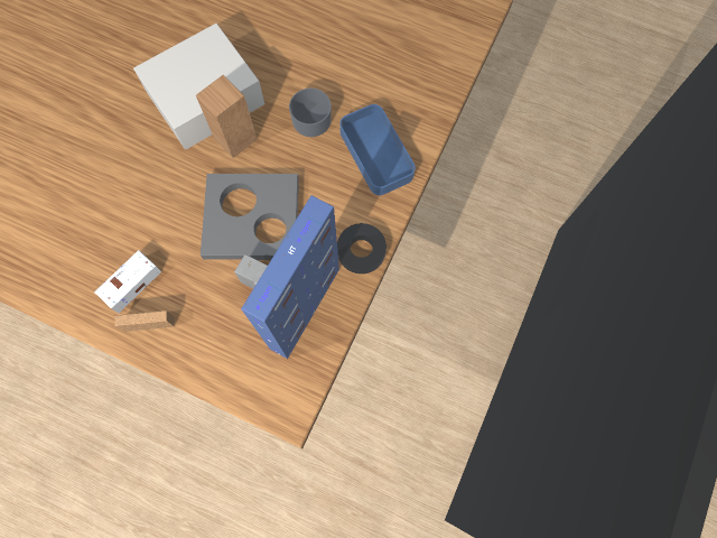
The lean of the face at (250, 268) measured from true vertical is 90°.
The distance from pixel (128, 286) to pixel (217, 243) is 12.9 cm.
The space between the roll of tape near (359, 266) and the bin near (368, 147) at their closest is 5.4 cm.
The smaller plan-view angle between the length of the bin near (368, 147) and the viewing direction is 27°.
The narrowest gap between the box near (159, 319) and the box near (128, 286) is 1.4 cm.
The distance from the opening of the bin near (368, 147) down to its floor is 2.4 cm.
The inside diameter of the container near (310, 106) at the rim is 5.7 cm.
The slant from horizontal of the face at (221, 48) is 0°.
